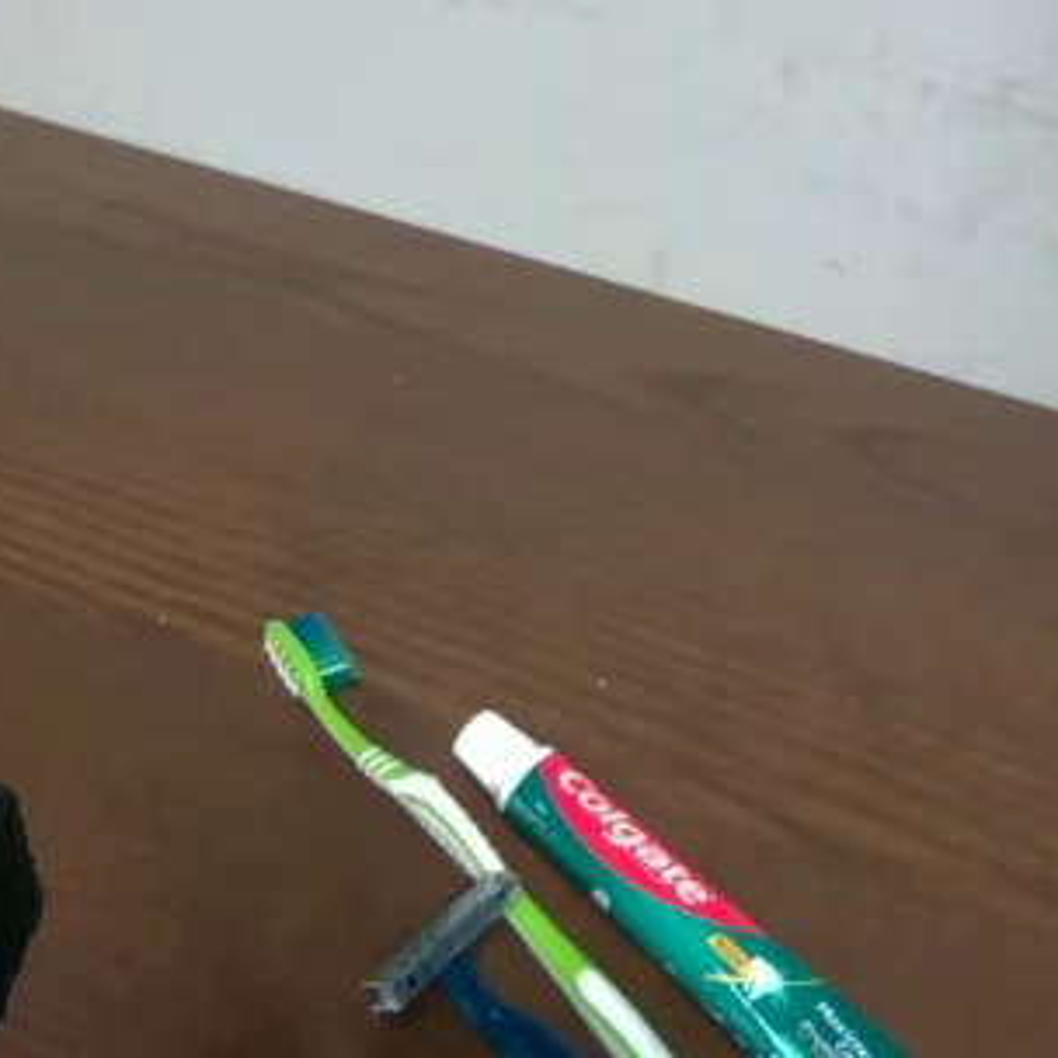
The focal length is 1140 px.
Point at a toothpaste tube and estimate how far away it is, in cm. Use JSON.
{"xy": [575, 819], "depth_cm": 28.4}
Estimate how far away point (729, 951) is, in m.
0.26
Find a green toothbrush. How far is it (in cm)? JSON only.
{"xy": [304, 645], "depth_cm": 33.0}
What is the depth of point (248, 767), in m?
0.30
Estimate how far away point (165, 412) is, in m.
0.44
